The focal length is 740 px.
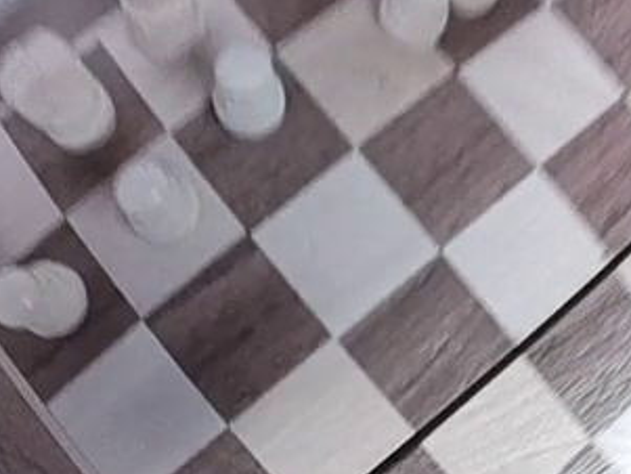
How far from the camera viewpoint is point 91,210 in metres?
0.16

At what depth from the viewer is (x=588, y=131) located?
0.17 m

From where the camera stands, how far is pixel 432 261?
0.16 meters

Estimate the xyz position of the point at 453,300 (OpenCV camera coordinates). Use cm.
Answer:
(3.1, 1.4, 16.3)

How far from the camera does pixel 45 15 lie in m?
0.17

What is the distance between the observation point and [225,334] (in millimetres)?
162

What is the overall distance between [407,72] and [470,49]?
1.6 cm

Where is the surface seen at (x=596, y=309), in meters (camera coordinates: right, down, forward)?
(0.065, 0.017, 0.163)

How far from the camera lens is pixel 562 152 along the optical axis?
16.7 centimetres

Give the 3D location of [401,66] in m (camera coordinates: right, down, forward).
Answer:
(0.019, -0.040, 0.169)

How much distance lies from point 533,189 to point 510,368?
0.136ft

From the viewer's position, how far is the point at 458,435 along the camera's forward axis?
0.16 m

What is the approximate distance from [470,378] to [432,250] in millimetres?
30

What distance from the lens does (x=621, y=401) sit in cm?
16.1

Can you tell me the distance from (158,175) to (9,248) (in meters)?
0.05

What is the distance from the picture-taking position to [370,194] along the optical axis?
16.5 cm
